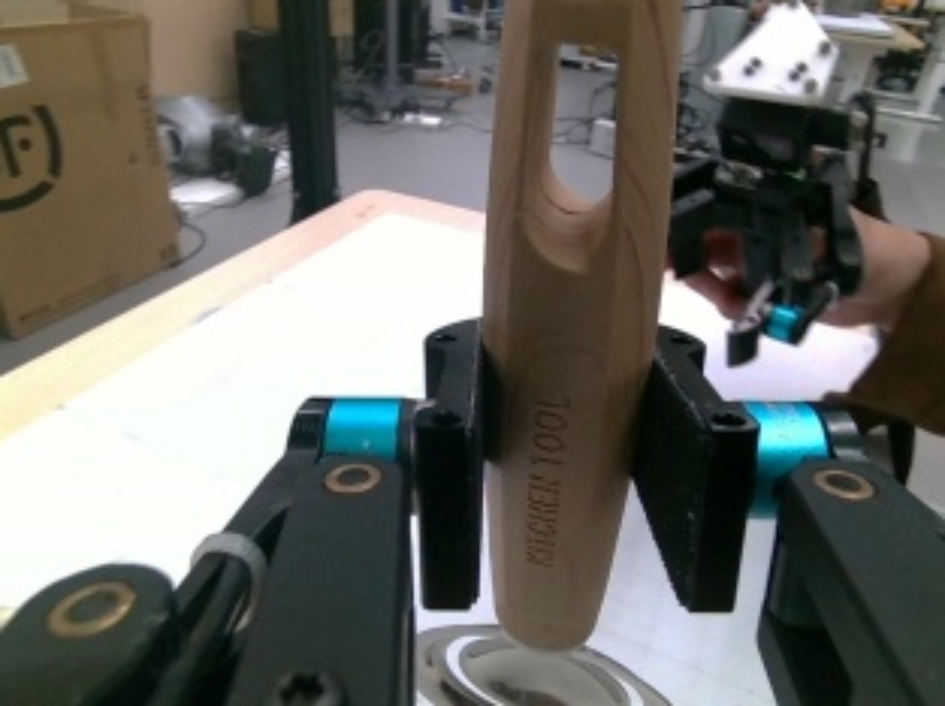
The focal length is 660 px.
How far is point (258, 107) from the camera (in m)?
3.090
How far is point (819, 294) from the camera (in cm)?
30.0
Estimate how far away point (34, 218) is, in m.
1.504
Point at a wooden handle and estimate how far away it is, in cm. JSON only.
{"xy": [572, 248], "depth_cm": 8.5}
